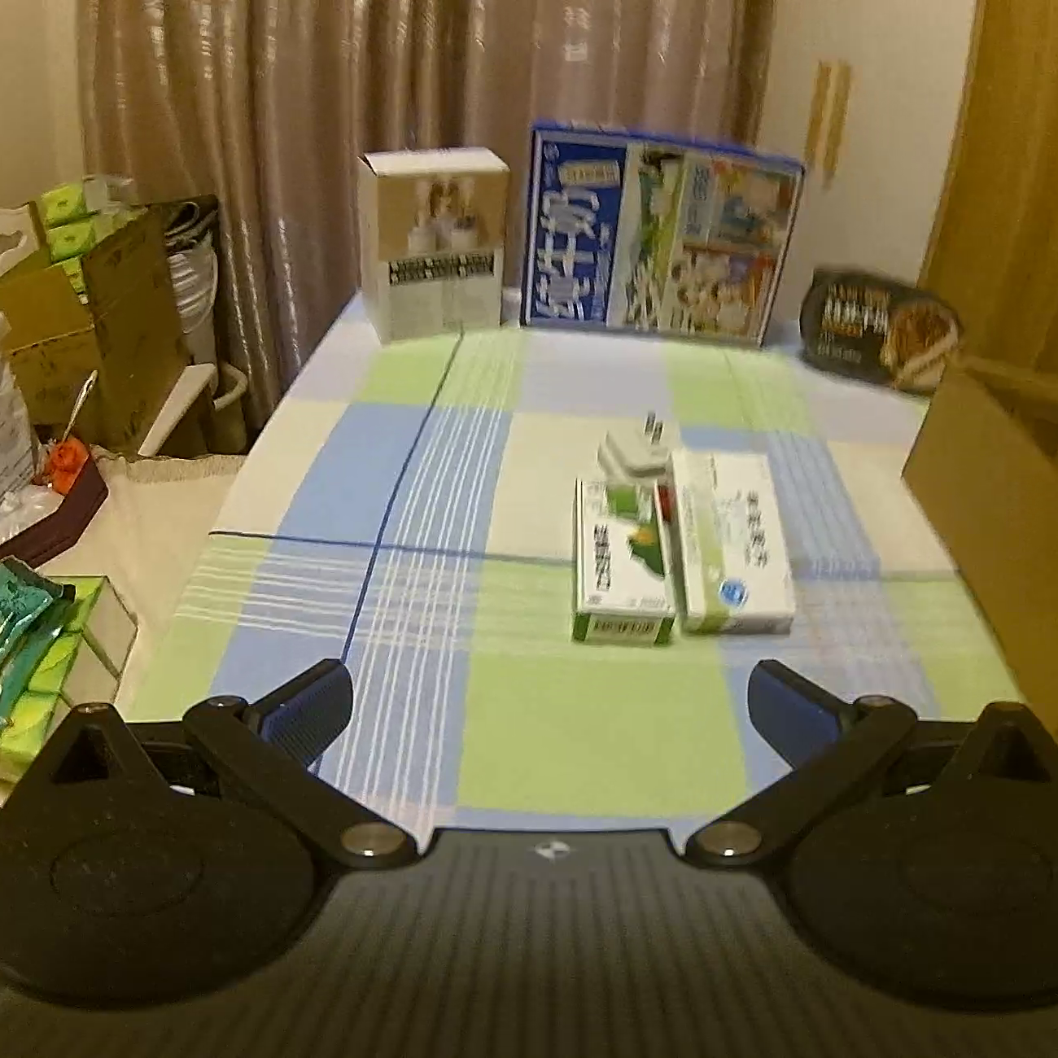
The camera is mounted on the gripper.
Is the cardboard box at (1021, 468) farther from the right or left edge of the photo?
left

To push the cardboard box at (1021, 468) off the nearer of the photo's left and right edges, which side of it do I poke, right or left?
left

